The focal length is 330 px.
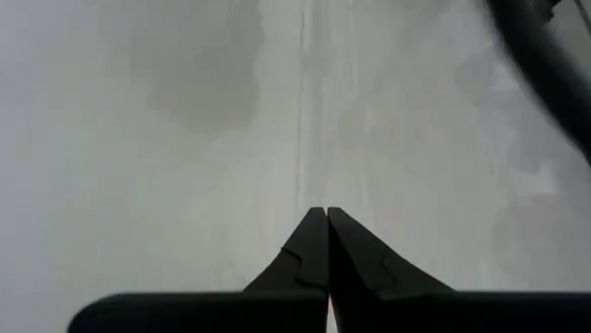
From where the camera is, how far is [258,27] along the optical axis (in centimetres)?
28.9

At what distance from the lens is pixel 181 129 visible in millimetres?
232

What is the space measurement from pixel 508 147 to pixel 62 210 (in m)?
0.364

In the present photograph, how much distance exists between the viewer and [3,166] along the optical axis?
0.193m

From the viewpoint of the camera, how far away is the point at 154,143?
0.223 m

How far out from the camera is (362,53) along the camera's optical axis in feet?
1.015

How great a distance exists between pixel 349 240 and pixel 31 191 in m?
0.204

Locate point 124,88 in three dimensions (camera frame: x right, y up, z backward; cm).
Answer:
(-12.2, 5.6, -23.3)

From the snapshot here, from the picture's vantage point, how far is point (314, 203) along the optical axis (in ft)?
0.773

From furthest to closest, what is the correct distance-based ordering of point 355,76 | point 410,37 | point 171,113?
point 410,37 → point 355,76 → point 171,113

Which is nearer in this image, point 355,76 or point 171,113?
point 171,113

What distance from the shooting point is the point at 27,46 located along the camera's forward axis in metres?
0.227

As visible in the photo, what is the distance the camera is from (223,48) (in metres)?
0.270

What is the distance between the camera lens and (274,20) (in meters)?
0.297

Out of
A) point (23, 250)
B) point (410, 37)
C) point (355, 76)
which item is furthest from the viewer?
point (410, 37)

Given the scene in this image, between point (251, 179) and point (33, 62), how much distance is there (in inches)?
6.74

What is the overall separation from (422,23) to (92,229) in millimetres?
357

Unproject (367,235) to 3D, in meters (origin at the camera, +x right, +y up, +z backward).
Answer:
(0.018, -0.017, -0.082)

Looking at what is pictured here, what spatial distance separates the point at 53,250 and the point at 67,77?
0.392 feet

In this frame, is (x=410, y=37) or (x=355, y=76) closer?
(x=355, y=76)

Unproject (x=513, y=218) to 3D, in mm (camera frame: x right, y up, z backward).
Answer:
(186, -44, -277)

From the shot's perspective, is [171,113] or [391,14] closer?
[171,113]

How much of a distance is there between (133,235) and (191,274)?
0.043m
